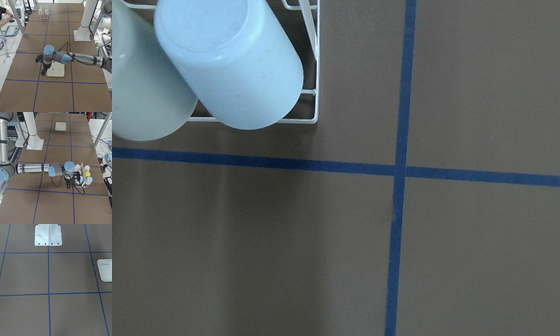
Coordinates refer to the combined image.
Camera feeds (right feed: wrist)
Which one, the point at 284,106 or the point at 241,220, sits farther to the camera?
the point at 241,220

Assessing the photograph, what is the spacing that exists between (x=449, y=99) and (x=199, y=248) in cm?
26.5

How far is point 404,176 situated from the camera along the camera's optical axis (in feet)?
1.091

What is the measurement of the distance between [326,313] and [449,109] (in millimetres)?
214

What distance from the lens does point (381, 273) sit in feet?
1.084

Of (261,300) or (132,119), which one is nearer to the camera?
(132,119)

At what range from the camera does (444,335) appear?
1.070ft

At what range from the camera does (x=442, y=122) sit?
1.094 ft

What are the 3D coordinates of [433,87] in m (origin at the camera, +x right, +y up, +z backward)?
(0.089, 0.074, -0.335)

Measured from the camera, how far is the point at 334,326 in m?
0.330

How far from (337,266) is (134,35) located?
0.237 metres

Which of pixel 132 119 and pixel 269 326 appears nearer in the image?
pixel 132 119

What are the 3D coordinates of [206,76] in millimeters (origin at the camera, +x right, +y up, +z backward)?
(-67, 48, -190)

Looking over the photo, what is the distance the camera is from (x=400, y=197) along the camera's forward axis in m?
0.332

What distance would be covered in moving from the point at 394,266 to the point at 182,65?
9.41 inches

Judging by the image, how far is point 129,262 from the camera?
33.9cm

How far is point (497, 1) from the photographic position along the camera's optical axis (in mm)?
336
